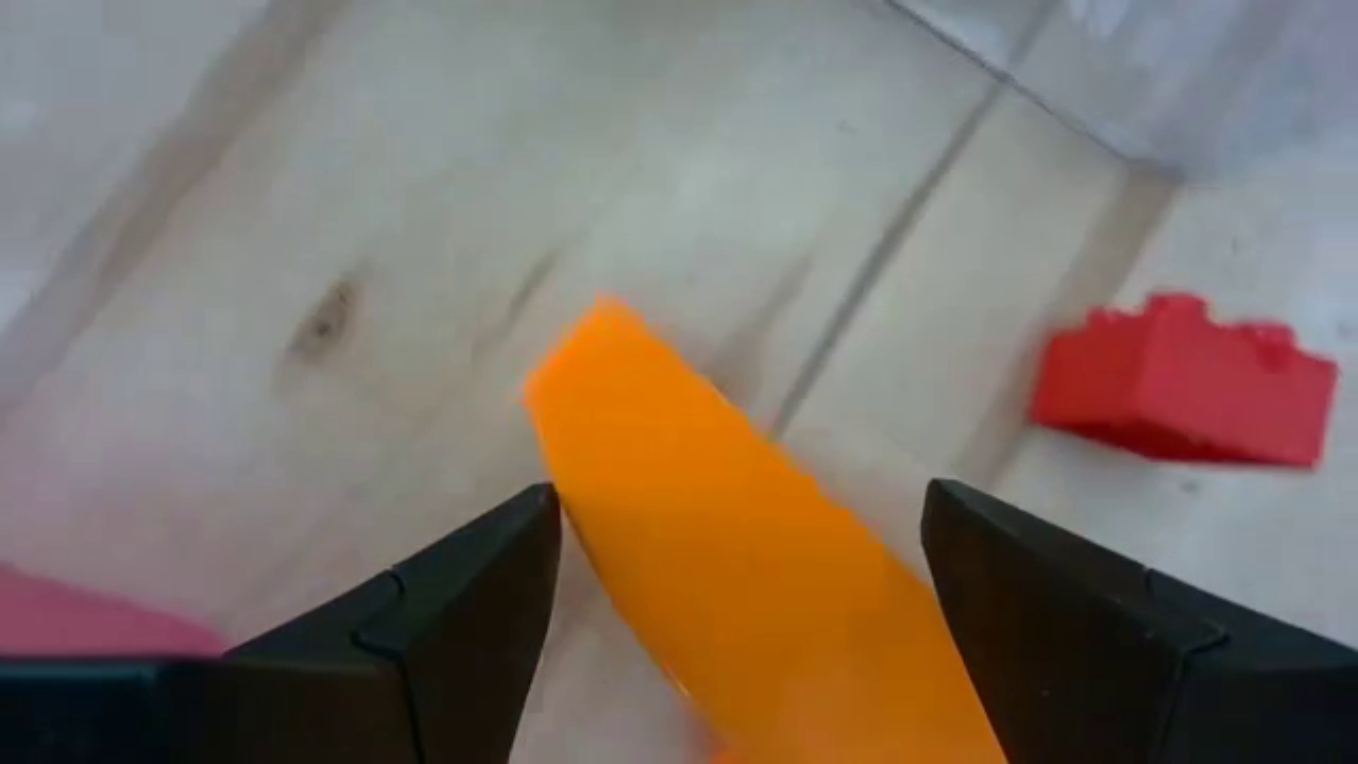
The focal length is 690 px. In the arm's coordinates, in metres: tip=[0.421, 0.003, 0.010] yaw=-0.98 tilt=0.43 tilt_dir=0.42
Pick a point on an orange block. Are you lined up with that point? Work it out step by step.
Orange block: pixel (733, 542)
Spot straight below the gripper: (747, 508)
Gap right in the image ≈ -0.003 m
Gap up in the image ≈ -0.006 m
Image right, in the arm's axes = (cos(yaw), sin(yaw)) = (cos(-0.98), sin(-0.98)) = (0.557, -0.830)
Image up, in the arm's axes = (-sin(yaw), cos(yaw)) = (0.830, 0.557)
Move = gap right × image right + gap up × image up = -0.003 × (0.557, -0.830) + (-0.006) × (0.830, 0.557) = (-0.007, -0.001) m
Goal = tip + move = (0.421, 0.003) + (-0.007, -0.001) = (0.414, 0.002) m
Distance to move = √((-0.007)² + (-0.001)²) = 0.007 m
Lined up (within 0.02 m)? 0.007 < 0.02, so yes
